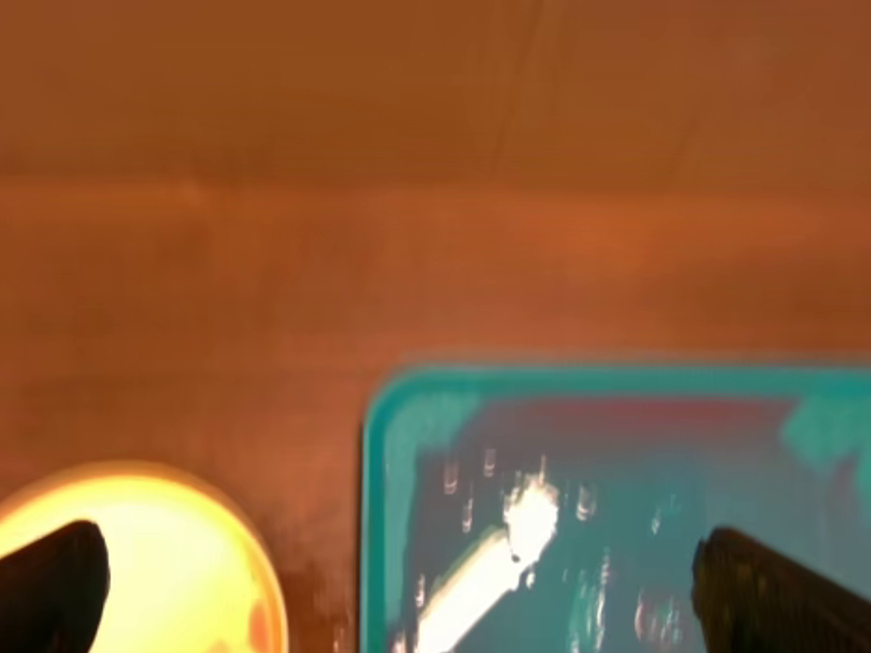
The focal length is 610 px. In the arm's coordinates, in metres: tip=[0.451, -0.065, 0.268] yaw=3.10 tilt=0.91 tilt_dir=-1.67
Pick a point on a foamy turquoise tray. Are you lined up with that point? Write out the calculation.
Foamy turquoise tray: at (557, 476)
Going straight down, the gripper lands at: (364, 610)
Gap right in the image ~ 0.119 m
Gap up in the image ~ 0.080 m
Image right, in the arm's axes = (cos(yaw), sin(yaw)) = (cos(3.10), sin(3.10)) = (-0.999, 0.042)
Image up, in the arm's axes = (-sin(yaw), cos(yaw)) = (-0.042, -0.999)
Move = gap right * image right + gap up * image up = 0.119 * (-0.999, 0.042) + 0.080 * (-0.042, -0.999) = (-0.122, -0.075) m
Target = tip + move = (0.451, -0.065) + (-0.122, -0.075) = (0.329, -0.140) m
Length of the move = sqrt((-0.122)**2 + (-0.075)**2) = 0.143 m
Lined up (within 0.02 m)? 0.143 >= 0.02, so no
